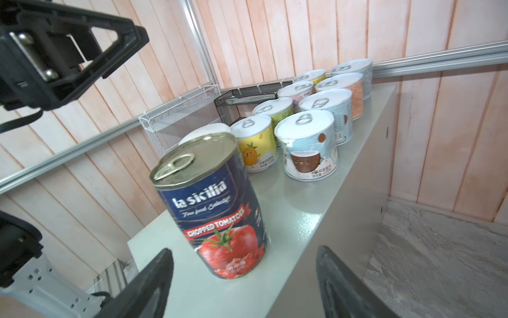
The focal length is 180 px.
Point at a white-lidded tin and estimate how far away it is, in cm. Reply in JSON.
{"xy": [304, 131], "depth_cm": 21.3}
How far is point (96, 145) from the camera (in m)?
0.627
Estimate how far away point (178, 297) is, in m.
0.166
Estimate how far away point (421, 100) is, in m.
0.433
